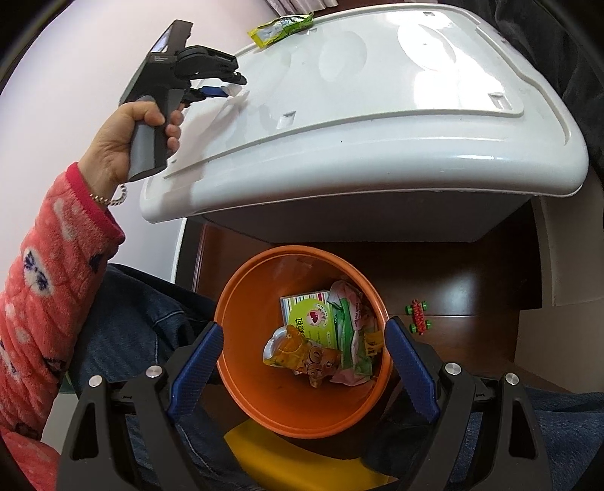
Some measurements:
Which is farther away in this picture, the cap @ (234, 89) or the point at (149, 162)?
The cap @ (234, 89).
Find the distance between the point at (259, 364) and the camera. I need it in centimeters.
~35.2 centimeters.
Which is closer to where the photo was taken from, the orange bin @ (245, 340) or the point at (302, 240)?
The orange bin @ (245, 340).
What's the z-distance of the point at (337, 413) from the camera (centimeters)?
~25.2 centimeters.
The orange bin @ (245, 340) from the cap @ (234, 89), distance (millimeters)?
~388 millimeters.
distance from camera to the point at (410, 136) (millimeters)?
~150 millimeters.
